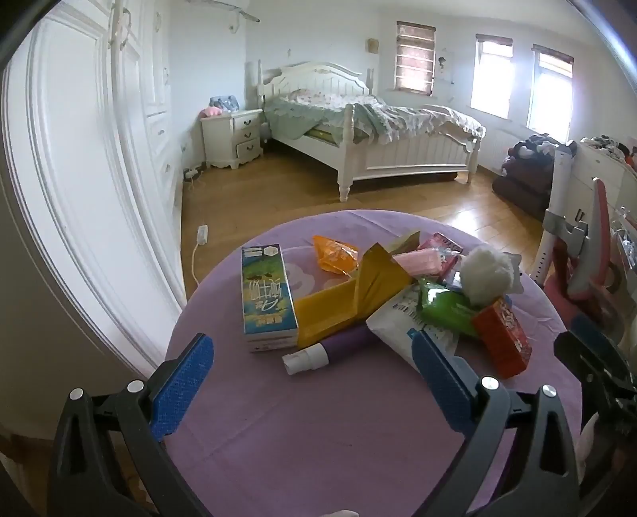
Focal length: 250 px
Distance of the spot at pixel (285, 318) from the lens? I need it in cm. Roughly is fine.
about 22 centimetres
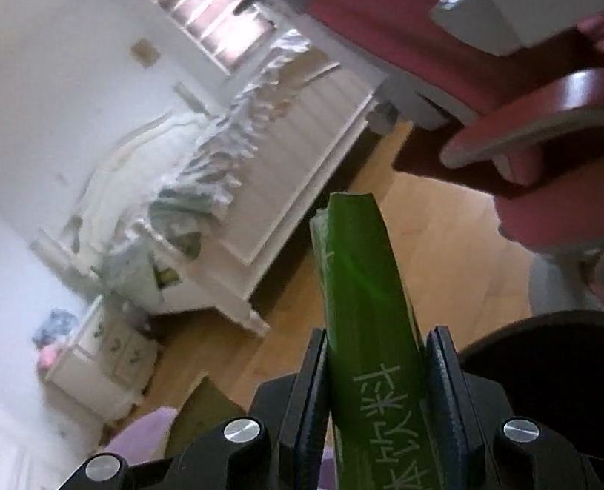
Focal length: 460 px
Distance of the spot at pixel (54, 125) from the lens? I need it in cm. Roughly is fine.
about 348 centimetres
